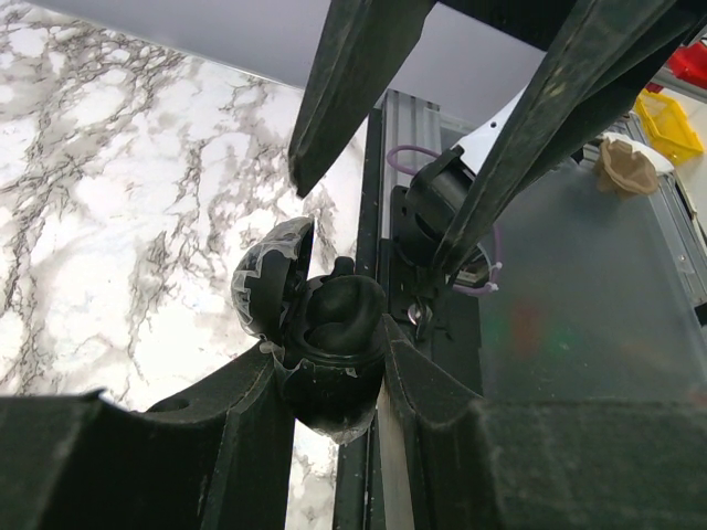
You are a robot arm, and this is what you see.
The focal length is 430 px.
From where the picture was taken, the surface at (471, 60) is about 25 inches away.
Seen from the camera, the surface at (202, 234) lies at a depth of 18 inches.
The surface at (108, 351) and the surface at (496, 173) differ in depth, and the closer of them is the surface at (496, 173).
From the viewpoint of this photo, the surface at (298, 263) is 4 inches away.
